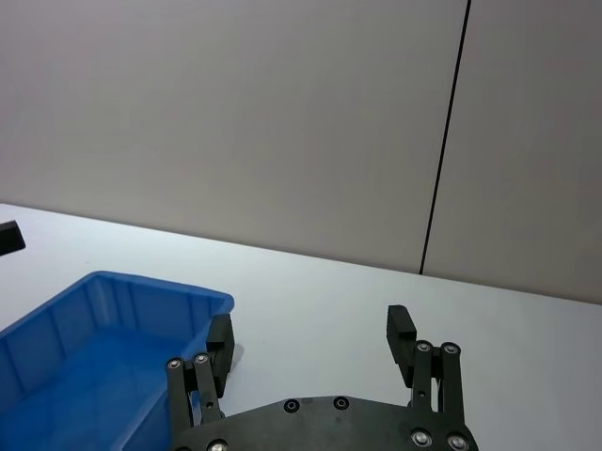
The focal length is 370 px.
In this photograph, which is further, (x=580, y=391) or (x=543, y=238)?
(x=543, y=238)

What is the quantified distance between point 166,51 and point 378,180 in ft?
1.227

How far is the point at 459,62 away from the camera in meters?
0.450

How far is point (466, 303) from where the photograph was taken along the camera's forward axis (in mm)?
500

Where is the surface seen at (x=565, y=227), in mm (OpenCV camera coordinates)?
(351, 2, 483)

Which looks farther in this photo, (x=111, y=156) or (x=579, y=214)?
(x=111, y=156)

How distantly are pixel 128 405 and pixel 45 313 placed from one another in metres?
0.121

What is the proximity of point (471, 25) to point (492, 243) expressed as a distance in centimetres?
28.5

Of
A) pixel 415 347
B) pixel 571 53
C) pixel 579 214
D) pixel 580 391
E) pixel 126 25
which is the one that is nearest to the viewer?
pixel 415 347

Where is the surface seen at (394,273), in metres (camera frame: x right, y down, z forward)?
(0.145, 0.073, 0.563)

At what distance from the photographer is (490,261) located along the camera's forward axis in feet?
1.746

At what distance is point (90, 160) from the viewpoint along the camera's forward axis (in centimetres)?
67.1

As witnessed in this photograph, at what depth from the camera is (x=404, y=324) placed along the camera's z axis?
154 millimetres

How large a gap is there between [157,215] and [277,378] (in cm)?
42.1

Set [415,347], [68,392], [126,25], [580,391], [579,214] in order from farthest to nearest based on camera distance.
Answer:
[126,25] → [579,214] → [580,391] → [68,392] → [415,347]

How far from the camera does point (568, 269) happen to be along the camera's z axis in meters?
0.503

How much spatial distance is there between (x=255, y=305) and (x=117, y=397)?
0.631 feet

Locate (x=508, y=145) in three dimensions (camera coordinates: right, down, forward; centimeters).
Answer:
(26.5, -10.3, 46.7)

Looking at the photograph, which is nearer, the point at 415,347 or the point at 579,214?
the point at 415,347

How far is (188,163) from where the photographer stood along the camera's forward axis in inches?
24.31

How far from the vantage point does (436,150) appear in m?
0.496

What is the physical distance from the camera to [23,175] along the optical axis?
73.7cm

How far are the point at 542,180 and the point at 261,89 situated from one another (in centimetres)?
39.7
